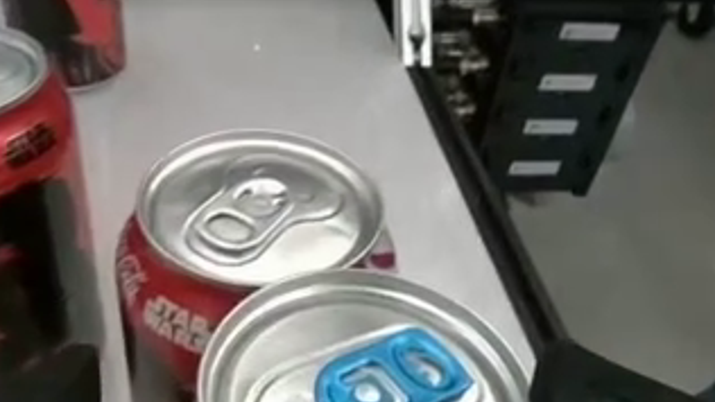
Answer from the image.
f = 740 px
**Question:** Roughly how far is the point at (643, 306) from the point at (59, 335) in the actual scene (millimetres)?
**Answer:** 1349 mm

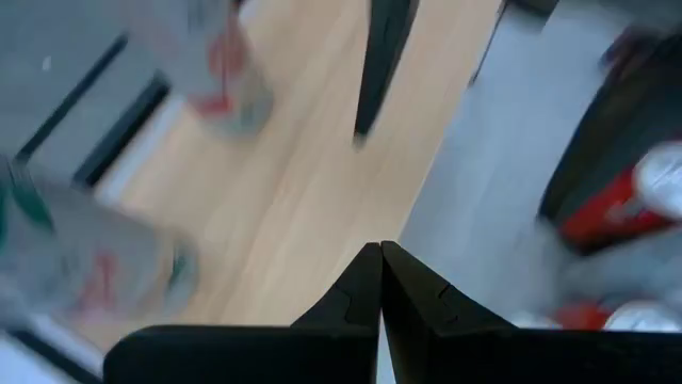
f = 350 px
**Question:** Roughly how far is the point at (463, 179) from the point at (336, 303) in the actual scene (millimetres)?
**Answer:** 349 mm

